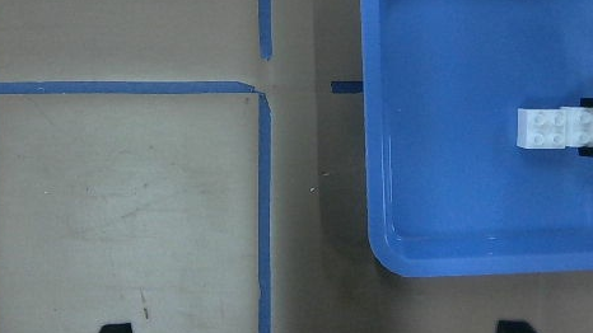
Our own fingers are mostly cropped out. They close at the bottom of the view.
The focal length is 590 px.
Which way and how far, horizontally and vertically, to line the fingers up with the tray near (481, 31)?
1: left 6.3 inches, then up 3.6 inches
2: right 6.3 inches, then up 3.6 inches
3: right 6.3 inches, then down 3.6 inches
4: left 6.3 inches, then down 3.6 inches
-> 2
How far must I push the gripper forward so the fingertips line up with the tray near (481, 31)?
1: 13.7 inches
2: 6.7 inches
3: 3.3 inches
-> 1
